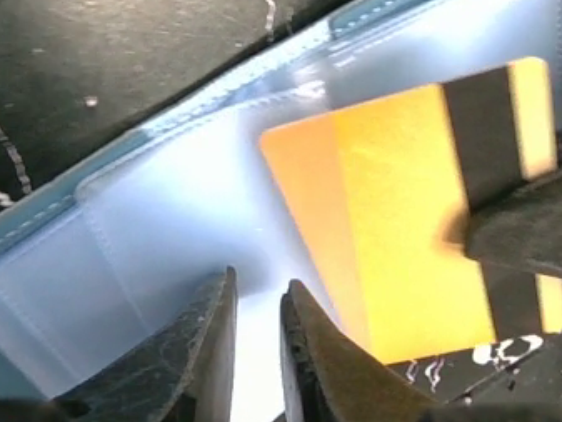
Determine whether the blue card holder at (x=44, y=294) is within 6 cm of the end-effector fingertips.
Yes
